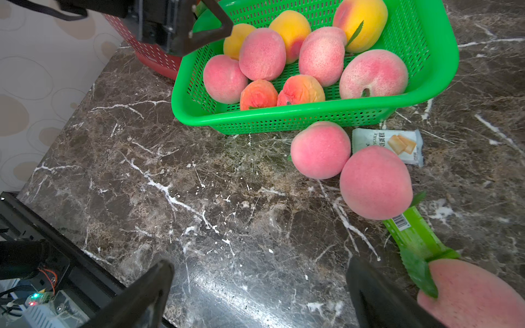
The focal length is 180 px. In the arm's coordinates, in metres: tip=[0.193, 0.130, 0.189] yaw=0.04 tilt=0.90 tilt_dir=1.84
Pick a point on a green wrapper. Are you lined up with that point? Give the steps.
Green wrapper: pixel (412, 233)
Going straight down, the gripper lands at: (298, 255)
Error right in the picture ≈ 0.137 m
Error up in the picture ≈ 0.027 m
Picture right, in the arm's axes = (cos(yaw), sin(yaw)) = (cos(0.04), sin(0.04)) = (0.999, 0.040)
Picture up, in the arm's axes = (-sin(yaw), cos(yaw)) = (-0.040, 0.999)
Move = error right · picture right + error up · picture up = 0.137 · (0.999, 0.040) + 0.027 · (-0.040, 0.999) = (0.136, 0.032) m
Goal = tip + move = (0.193, 0.130) + (0.136, 0.032) = (0.329, 0.162) m
Length of the move = √(0.136² + 0.032²) = 0.140 m
Lined up (within 0.02 m)? 0.140 ≥ 0.02, so no
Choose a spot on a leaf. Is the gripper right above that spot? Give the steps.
Leaf: pixel (419, 272)
Going straight down, the gripper lands at: (298, 255)
Error right in the picture ≈ 0.128 m
Error up in the picture ≈ -0.011 m
Picture right, in the arm's axes = (cos(yaw), sin(yaw)) = (cos(0.04), sin(0.04)) = (0.999, 0.040)
Picture up, in the arm's axes = (-sin(yaw), cos(yaw)) = (-0.040, 0.999)
Move = error right · picture right + error up · picture up = 0.128 · (0.999, 0.040) + (-0.011) · (-0.040, 0.999) = (0.128, -0.006) m
Goal = tip + move = (0.193, 0.130) + (0.128, -0.006) = (0.321, 0.124) m
Length of the move = √(0.128² + (-0.006)²) = 0.128 m
Lined up (within 0.02 m)? 0.128 ≥ 0.02, so no
